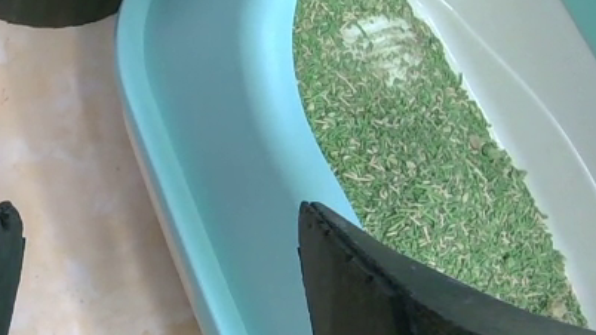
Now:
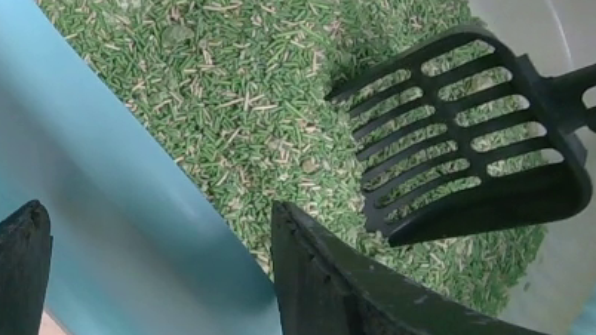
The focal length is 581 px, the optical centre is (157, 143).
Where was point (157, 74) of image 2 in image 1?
hidden
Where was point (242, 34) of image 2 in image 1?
[370, 202]
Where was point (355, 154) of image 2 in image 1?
hidden
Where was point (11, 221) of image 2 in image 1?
on the gripper
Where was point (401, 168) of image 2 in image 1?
out of view
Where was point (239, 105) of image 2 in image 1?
hidden
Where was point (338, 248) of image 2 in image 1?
on the gripper
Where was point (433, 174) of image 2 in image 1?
out of view
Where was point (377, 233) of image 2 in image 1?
out of view
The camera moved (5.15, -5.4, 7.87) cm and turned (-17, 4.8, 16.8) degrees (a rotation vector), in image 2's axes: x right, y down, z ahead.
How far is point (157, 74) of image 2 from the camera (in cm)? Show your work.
In image 1: hidden, so can't triangulate
Depth by eye ≈ 28.4 cm
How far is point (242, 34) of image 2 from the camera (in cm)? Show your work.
In image 1: (370, 202)
Lens distortion: small
Corrected for the turn = (370, 202) rotated by (17, -4.8, -16.8) degrees = (305, -27)
Shift in x = 305 − 242 = 63 px
Pixels from centre = 305 − 157 = 148 px
Depth = (focal length × move right − pixels from centre × move ahead) ÷ shift = (581 × 5.15 − 148 × 7.87) ÷ 63 = (2992.15 − 1164.76) ÷ 63 = 1827.39 ÷ 63 = 29.0 cm
